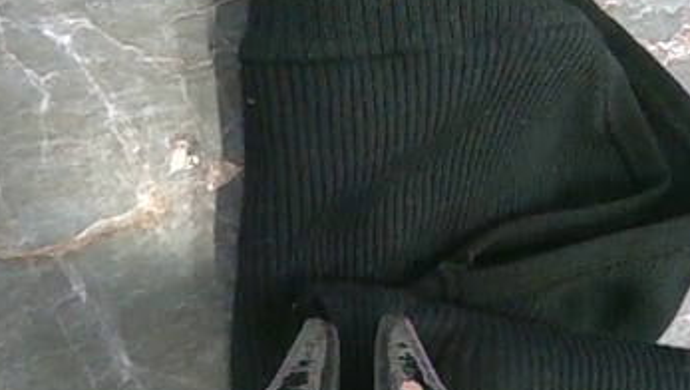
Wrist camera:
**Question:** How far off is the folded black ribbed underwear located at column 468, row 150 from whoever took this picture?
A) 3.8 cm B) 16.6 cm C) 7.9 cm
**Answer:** B)

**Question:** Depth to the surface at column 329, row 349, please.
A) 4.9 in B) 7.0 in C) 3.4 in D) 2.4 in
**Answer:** A)

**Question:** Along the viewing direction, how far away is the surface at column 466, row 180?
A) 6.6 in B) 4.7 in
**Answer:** A)

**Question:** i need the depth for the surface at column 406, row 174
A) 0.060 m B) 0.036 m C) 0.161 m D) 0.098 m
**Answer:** C)

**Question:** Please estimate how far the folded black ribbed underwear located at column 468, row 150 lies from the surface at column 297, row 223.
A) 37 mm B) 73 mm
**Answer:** A)

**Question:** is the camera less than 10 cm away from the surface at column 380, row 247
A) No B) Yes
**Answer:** A)

